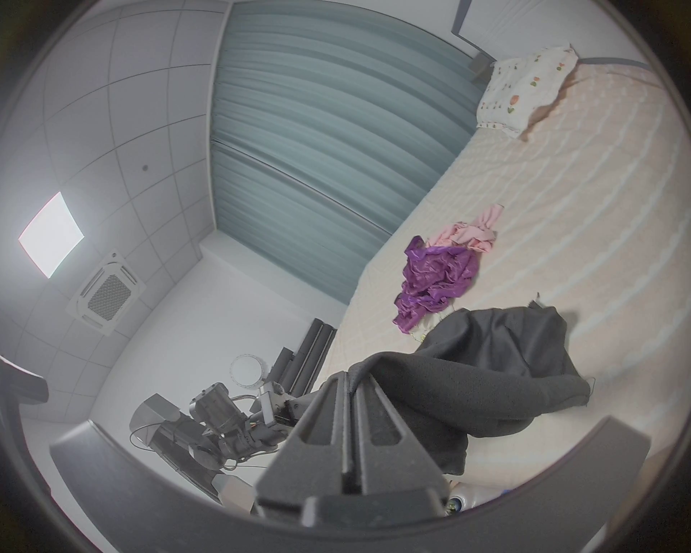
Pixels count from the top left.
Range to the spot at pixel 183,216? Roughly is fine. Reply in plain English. That's 2.1 m.
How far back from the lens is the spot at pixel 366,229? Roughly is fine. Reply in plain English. Somewhere near 2.0 m.
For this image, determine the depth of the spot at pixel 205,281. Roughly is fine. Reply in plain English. Roughly 2.8 m from the viewpoint.
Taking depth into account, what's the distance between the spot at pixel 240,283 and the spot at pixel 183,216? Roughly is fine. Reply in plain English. Estimated: 1.4 m.
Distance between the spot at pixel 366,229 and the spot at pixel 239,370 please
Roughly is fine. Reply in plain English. approx 2.7 m
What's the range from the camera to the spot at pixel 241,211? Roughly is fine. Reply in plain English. 2.4 m.
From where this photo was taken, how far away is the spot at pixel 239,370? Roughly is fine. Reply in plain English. Roughly 2.4 m.
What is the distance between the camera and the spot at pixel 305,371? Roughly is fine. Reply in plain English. 2.4 m, roughly.
